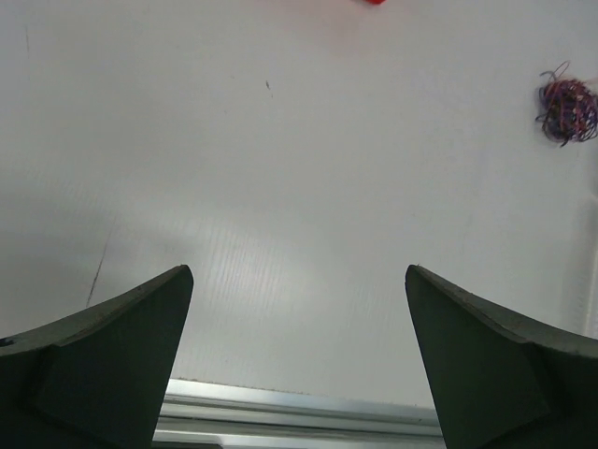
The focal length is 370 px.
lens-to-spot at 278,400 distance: 34.9 cm
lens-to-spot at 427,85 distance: 43.0 cm
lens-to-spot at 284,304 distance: 34.9 cm
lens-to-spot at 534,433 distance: 6.8 cm
